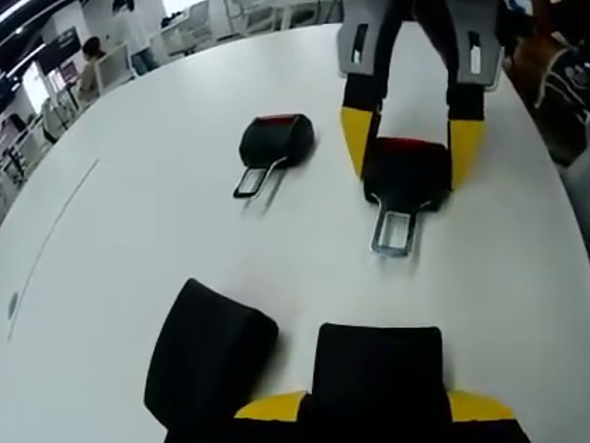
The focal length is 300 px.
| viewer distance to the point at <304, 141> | 235 millimetres. |
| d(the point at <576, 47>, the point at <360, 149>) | 931 millimetres. |
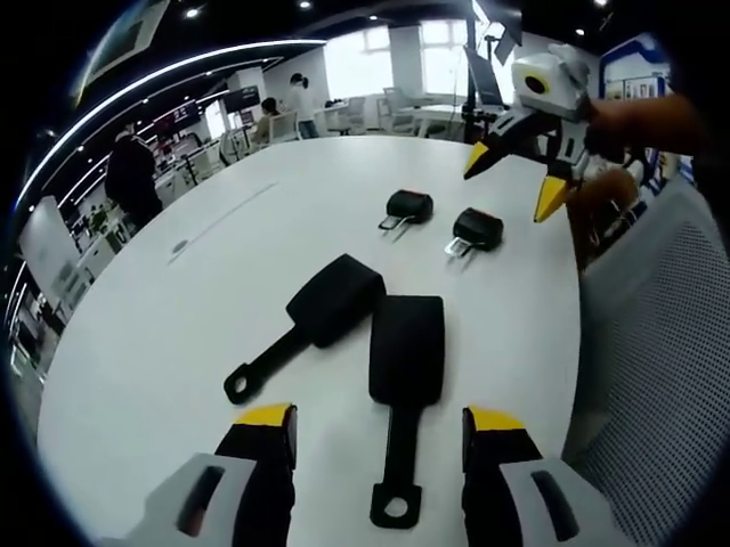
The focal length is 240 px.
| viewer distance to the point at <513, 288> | 214 millimetres. |
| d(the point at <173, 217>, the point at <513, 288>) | 776 millimetres. |
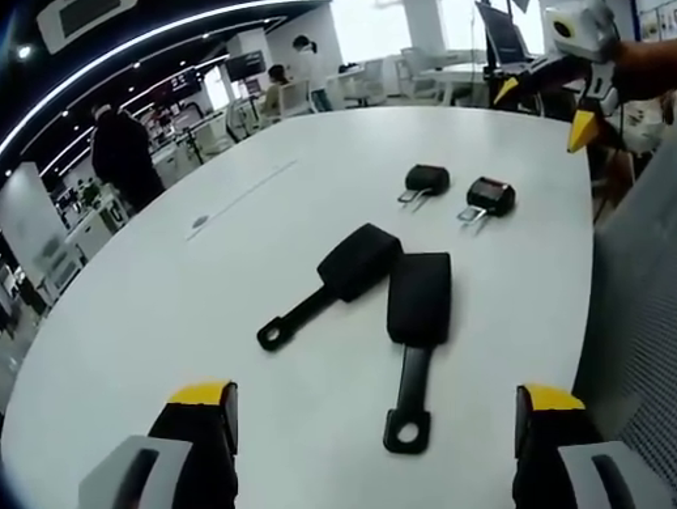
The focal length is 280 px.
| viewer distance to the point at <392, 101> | 3188 millimetres. |
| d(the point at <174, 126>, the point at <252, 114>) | 999 millimetres. |
